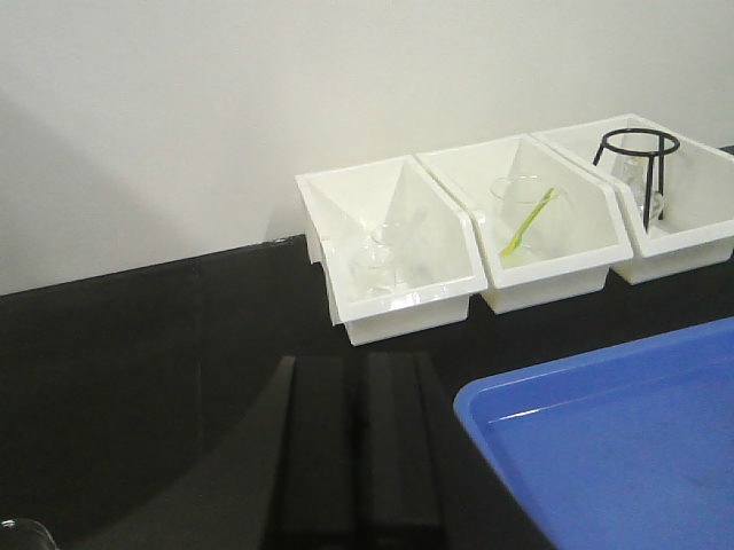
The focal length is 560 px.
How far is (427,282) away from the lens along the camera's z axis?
0.636m

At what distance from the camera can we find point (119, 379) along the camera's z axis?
0.568m

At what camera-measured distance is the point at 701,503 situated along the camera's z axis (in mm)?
414

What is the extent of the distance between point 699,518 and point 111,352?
547 mm

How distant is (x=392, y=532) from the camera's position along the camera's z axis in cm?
7.1

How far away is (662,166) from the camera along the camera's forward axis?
63.7 cm

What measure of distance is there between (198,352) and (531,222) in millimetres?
407

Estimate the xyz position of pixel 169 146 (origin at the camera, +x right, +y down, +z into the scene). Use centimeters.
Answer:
(-24.0, -13.0, 71.4)

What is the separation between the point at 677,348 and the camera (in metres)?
0.508

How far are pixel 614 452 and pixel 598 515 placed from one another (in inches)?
2.37

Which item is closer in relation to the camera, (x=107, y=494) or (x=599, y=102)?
(x=107, y=494)

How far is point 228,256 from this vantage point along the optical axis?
2.479 feet

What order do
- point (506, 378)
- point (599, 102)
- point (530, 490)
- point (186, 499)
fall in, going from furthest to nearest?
1. point (599, 102)
2. point (506, 378)
3. point (530, 490)
4. point (186, 499)

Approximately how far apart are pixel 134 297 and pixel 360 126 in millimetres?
360

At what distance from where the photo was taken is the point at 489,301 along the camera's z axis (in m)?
0.615

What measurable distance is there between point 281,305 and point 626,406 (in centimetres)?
36.4

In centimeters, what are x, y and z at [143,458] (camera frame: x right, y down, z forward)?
(-18.4, 17.8, 48.5)

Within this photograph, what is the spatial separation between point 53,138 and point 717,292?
0.770m

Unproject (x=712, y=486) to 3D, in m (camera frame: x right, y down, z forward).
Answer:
(0.260, 0.176, 0.425)

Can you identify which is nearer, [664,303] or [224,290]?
[664,303]

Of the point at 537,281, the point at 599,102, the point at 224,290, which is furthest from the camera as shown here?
the point at 599,102

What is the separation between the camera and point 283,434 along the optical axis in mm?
88

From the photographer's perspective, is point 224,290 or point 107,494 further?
point 224,290
